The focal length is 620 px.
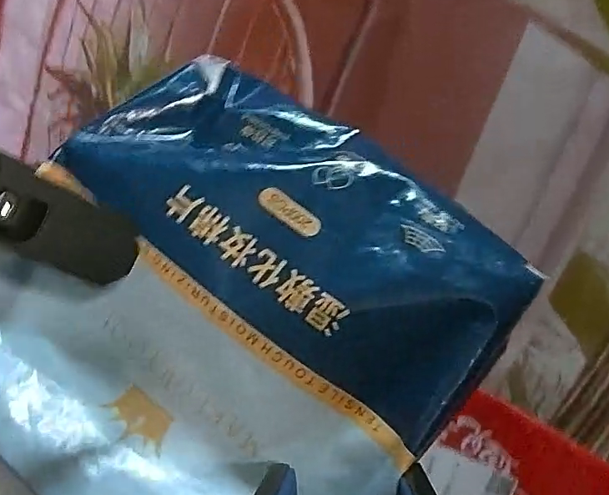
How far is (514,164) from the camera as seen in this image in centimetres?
40.9

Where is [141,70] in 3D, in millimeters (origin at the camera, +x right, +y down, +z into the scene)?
(-154, -169, 561)

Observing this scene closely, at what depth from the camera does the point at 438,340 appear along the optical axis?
14.4cm

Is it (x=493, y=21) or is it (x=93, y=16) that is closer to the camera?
(x=493, y=21)

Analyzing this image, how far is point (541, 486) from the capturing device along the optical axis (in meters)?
0.273

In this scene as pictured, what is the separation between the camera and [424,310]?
144 millimetres

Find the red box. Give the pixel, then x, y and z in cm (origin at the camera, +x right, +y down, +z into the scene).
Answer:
(548, 458), at (11.6, 9.9, 27.0)

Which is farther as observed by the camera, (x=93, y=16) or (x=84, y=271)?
(x=93, y=16)

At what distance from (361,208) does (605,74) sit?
0.961ft

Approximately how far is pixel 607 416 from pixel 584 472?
184 millimetres

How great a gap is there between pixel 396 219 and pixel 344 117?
32.1 centimetres

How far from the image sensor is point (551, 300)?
1.391 ft

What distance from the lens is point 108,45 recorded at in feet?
1.926

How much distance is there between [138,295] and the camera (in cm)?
15.2

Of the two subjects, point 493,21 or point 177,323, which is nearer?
point 177,323

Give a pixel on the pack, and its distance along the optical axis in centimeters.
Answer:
(292, 256), 14.9 centimeters

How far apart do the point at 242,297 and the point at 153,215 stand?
33 mm

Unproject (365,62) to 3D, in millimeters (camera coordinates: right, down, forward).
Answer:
(42, -135, 440)

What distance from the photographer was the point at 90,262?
0.150 metres
